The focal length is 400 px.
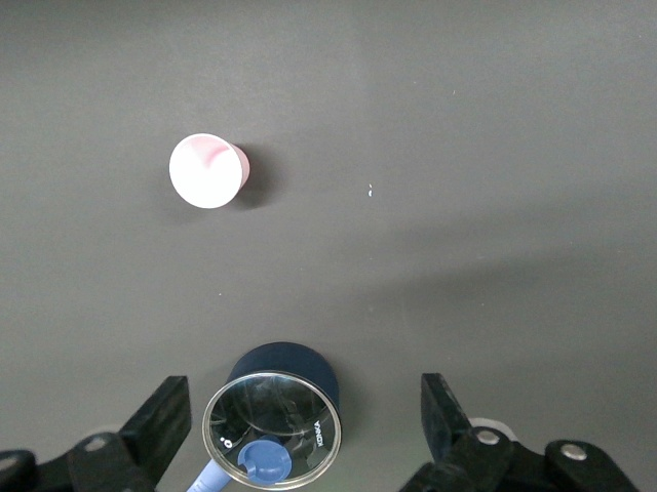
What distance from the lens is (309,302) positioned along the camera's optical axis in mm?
528

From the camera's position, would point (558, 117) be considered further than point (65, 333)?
No

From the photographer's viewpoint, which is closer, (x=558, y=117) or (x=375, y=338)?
(x=558, y=117)

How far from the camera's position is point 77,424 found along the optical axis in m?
0.59

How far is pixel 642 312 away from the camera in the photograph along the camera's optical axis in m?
0.52

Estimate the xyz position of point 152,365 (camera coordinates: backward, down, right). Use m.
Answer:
(-0.559, 0.163, -0.253)

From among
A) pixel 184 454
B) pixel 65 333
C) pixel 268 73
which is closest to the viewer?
pixel 268 73

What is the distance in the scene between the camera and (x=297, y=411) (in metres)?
0.50

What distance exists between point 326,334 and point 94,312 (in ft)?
1.05

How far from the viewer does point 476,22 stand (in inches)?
17.17

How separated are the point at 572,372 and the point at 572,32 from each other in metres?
0.43

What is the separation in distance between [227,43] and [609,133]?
45.5cm

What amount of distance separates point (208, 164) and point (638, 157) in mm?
512

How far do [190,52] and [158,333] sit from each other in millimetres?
362

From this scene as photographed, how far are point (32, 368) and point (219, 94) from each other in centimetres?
47.2

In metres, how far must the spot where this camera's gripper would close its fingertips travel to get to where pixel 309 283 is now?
0.36

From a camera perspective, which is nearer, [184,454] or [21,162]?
[21,162]

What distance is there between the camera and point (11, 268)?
52.7cm

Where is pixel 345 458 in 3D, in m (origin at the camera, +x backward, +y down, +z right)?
(-0.588, 0.310, 0.020)

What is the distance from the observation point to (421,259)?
1.668 ft

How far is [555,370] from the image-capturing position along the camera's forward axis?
21.33 inches

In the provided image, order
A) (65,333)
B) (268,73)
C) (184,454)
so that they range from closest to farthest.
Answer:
(268,73) → (65,333) → (184,454)

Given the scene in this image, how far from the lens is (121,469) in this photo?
90 millimetres

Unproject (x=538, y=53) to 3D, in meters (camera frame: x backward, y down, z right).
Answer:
(-0.442, -0.221, 0.232)

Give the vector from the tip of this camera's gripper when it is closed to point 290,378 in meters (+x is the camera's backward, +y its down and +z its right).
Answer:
(-0.297, 0.087, -0.038)

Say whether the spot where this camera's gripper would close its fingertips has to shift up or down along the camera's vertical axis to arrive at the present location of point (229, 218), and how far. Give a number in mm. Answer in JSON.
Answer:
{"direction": "up", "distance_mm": 102}

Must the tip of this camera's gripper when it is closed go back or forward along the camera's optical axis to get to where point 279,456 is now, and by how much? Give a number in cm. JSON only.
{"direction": "forward", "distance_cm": 27.2}
